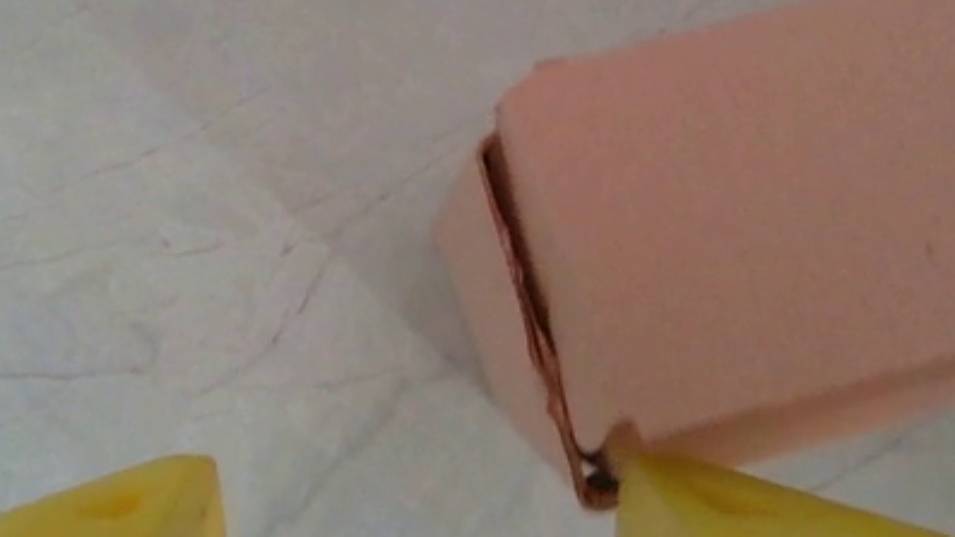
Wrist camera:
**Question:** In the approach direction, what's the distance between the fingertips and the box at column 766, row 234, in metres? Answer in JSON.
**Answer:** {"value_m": 0.012}

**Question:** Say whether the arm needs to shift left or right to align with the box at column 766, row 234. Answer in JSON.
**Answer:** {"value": "right"}

